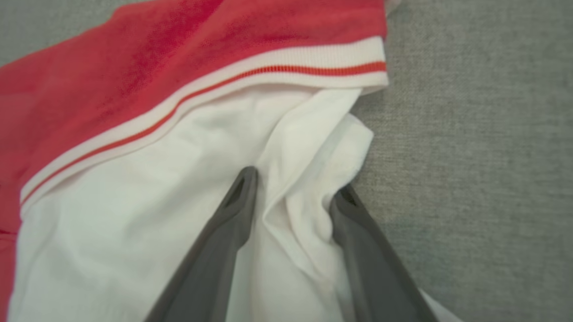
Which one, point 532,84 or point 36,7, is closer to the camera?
point 532,84

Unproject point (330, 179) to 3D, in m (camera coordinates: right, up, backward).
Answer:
(0.017, -0.007, -0.093)

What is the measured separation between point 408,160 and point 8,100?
0.729 feet

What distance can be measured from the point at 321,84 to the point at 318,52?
0.014 meters

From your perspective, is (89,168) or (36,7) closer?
(89,168)

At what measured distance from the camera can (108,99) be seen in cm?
12.1

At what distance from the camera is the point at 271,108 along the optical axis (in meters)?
0.105

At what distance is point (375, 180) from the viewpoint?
9.0 centimetres

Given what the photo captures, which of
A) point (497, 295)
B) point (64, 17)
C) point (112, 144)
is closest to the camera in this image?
point (497, 295)

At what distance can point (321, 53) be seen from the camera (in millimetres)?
99

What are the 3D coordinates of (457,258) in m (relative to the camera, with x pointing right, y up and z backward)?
(0.056, -0.032, -0.081)

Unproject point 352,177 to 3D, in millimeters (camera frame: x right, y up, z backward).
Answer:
(24, -6, -90)

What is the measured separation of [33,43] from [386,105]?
216mm

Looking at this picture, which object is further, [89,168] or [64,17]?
[64,17]

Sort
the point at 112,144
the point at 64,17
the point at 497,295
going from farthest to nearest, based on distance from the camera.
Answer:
the point at 64,17 → the point at 112,144 → the point at 497,295

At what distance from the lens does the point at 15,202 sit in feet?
0.420

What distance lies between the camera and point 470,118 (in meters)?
0.087

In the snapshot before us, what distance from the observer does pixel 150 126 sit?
0.379 feet

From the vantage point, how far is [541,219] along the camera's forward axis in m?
0.078

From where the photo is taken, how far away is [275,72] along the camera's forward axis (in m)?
0.102

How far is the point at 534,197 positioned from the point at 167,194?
135mm

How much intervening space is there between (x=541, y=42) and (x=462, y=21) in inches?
1.12

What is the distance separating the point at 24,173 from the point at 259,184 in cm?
13.9
